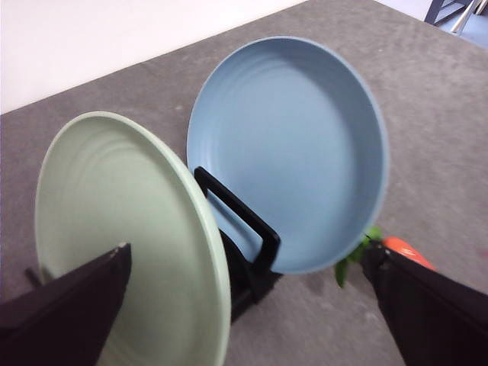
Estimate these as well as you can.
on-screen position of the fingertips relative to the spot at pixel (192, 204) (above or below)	below
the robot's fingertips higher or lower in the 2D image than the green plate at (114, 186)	lower
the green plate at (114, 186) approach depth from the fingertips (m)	0.115
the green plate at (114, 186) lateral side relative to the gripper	left
